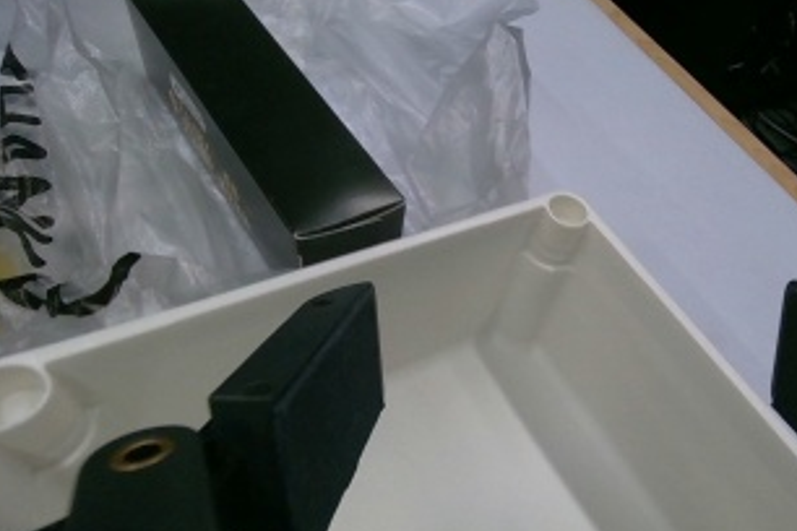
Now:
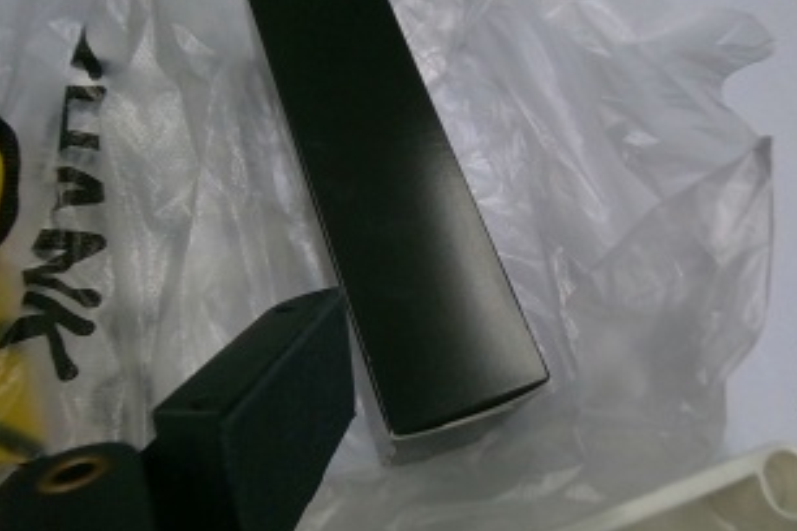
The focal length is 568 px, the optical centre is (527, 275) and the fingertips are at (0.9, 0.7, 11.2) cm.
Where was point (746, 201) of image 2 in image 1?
[501, 50]
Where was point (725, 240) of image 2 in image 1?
[494, 76]
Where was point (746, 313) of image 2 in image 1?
[517, 114]
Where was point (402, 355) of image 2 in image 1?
[295, 193]
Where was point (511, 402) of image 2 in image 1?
[380, 215]
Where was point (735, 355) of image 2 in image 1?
[514, 139]
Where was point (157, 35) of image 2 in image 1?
[71, 35]
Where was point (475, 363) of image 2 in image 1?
[348, 194]
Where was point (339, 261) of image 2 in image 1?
[239, 146]
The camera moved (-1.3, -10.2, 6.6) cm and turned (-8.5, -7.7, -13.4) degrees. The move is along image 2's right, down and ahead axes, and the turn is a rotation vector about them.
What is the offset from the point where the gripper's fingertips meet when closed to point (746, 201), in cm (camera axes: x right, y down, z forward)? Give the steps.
Match in image 1: (501, 50)
Lens distortion: small
Corrected for the turn = (501, 50) rotated by (8.5, 7.7, 13.4) degrees = (646, -47)
Disparity in y = -47 - 201 = -248 px
Pixels from centre = -47 - 275 = -322 px
Depth = (focal length * move down - pixels from centre * move ahead) / disparity = (568 * (-10.2) - (-322) * 6.6) / (-248) = (-5793.6 - (-2125.2)) / (-248) = -3668.4 / (-248) = 14.8 cm
Right of the camera = (x - centre x) * depth / focal length = (746 - 527) * 14.8 / 568 = 5.7 cm
Down from the camera = (y - centre y) * depth / focal length = (201 - 275) * 14.8 / 568 = -1.9 cm
From the fingertips = (right, down, depth) - fingertips = (5.7, -1.9, 14.8) - (0.9, 0.7, 11.2) = (4.8, -2.6, 3.6) cm
Is that point where the fingertips would close? no
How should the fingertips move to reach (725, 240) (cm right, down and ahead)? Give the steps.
Match in image 1: (494, 76)
Lens distortion: small
Corrected for the turn = (494, 76) rotated by (8.5, 7.7, 13.4) degrees = (631, -19)
Disparity in y = -19 - 240 = -259 px
Pixels from centre = -19 - 275 = -294 px
Depth = (focal length * move down - pixels from centre * move ahead) / disparity = (568 * (-10.2) - (-294) * 6.6) / (-259) = (-5793.6 - (-1940.4)) / (-259) = -3853.2 / (-259) = 14.9 cm
Right of the camera = (x - centre x) * depth / focal length = (725 - 527) * 14.9 / 568 = 5.2 cm
Down from the camera = (y - centre y) * depth / focal length = (240 - 275) * 14.9 / 568 = -0.9 cm
From the fingertips = (right, down, depth) - fingertips = (5.2, -0.9, 14.9) - (0.9, 0.7, 11.2) = (4.3, -1.6, 3.7) cm
Is that point where the fingertips would close? no
